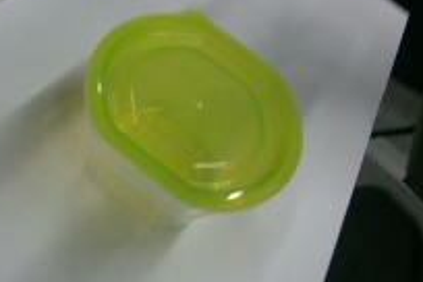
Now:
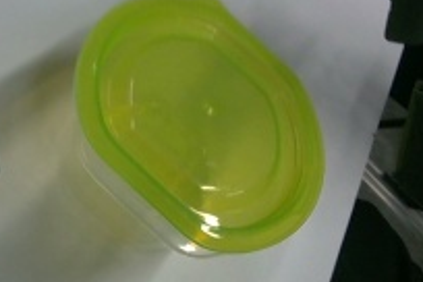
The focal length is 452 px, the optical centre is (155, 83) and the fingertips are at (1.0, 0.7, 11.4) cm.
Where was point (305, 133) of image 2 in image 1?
[285, 112]
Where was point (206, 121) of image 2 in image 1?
[197, 112]
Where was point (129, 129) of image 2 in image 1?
[133, 124]
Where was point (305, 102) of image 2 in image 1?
[283, 88]
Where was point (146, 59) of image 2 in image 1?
[142, 68]
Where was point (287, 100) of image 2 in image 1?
[266, 88]
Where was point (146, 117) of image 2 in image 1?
[146, 113]
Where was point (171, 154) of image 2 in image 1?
[171, 142]
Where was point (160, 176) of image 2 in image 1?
[163, 160]
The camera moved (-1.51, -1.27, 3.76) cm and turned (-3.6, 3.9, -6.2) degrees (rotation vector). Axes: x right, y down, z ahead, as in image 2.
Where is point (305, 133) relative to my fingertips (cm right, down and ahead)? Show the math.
In image 1: (285, 112)
Lens distortion: small
Corrected for the turn = (285, 112) rotated by (3.6, -3.9, 6.2) degrees = (250, 95)
Parallax in x = 250 − 305 = -55 px
Pixels from centre = 250 − 155 = 95 px
Depth = (focal length × move right − pixels from centre × move ahead) / parallax = (452 × (-1.51) − 95 × 3.76) / (-55) = (-682.52 − 357.2) / (-55) = -1039.72 / (-55) = 18.9 cm
Right of the camera = (x − centre x) × depth / focal length = (305 − 155) × 18.9 / 452 = 6.3 cm
Down from the camera = (y − centre y) × depth / focal length = (133 − 83) × 18.9 / 452 = 2.1 cm
From the fingertips = (right, down, depth) − fingertips = (6.3, 2.1, 18.9) − (1.0, 0.7, 11.4) = (5.3, 1.4, 7.5) cm
Between the fingers? no
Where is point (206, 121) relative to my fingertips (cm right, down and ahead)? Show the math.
In image 1: (197, 112)
Lens distortion: small
Corrected for the turn = (197, 112) rotated by (3.6, -3.9, 6.2) degrees = (164, 86)
Parallax in x = 164 − 206 = -42 px
Pixels from centre = 164 − 155 = 9 px
Depth = (focal length × move right − pixels from centre × move ahead) / parallax = (452 × (-1.51) − 9 × 3.76) / (-42) = (-682.52 − 33.84) / (-42) = -716.36 / (-42) = 17.1 cm
Right of the camera = (x − centre x) × depth / focal length = (206 − 155) × 17.1 / 452 = 1.9 cm
Down from the camera = (y − centre y) × depth / focal length = (121 − 83) × 17.1 / 452 = 1.4 cm
From the fingertips = (right, down, depth) − fingertips = (1.9, 1.4, 17.1) − (1.0, 0.7, 11.4) = (0.9, 0.7, 5.7) cm
Between the fingers? no
